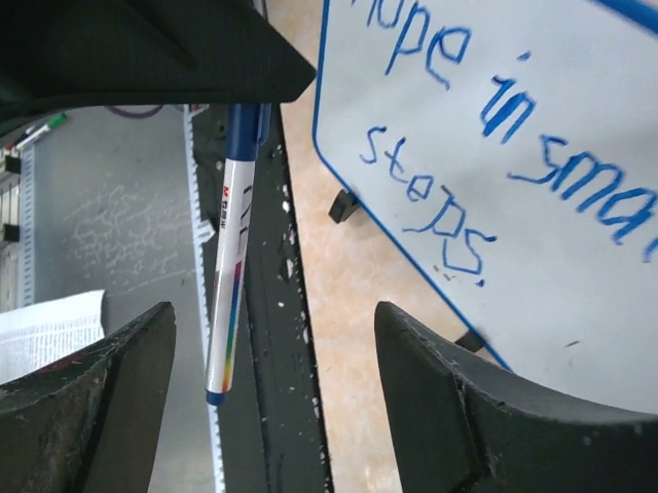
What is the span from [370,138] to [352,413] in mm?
227

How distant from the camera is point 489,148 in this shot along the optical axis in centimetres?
23.5

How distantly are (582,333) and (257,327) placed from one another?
11.10 inches

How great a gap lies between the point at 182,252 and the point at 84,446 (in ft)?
1.44

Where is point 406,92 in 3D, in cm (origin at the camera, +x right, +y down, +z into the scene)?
(4.5, -9.0, 26.7)

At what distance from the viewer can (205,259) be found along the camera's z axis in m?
0.47

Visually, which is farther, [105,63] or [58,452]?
[105,63]

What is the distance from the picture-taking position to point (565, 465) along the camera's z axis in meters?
0.05

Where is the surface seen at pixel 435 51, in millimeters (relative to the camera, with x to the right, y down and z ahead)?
(54, -100, 235)

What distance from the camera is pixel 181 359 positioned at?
1.551ft

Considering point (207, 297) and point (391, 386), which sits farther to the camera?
point (207, 297)

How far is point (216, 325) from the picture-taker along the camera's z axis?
0.17 meters

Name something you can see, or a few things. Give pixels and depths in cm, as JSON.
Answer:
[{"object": "printed sheet", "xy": [46, 334], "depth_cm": 59.7}, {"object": "marker", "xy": [227, 257], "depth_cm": 15.6}]

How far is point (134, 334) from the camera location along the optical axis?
10.3 centimetres

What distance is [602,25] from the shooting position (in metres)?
0.17

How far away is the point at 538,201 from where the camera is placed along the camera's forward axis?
22.5 centimetres

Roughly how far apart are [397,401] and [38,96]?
128 millimetres

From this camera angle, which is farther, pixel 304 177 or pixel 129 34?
pixel 304 177
